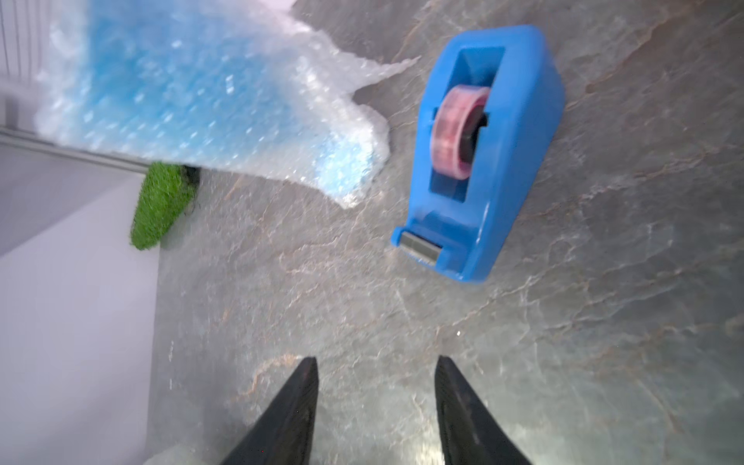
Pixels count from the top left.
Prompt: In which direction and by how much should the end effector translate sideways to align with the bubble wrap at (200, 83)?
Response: Left: 7.8 centimeters.

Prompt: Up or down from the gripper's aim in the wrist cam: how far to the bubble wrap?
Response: Up: 8.9 centimeters.

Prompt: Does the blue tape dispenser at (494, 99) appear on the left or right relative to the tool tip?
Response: Right.

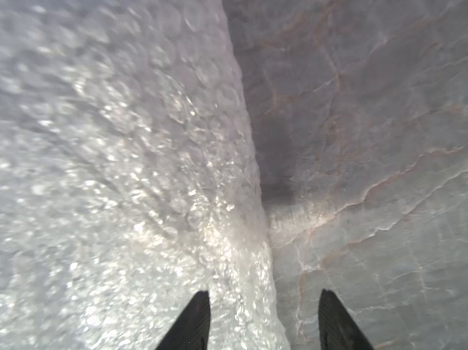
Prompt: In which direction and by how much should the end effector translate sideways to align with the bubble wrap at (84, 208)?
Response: Left: 8.7 centimeters.

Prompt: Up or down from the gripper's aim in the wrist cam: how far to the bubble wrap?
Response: Up: 1.8 centimeters.

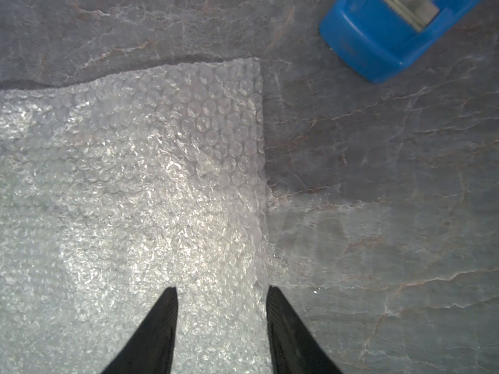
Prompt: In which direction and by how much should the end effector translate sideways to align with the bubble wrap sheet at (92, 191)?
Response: Left: 10.8 centimeters.

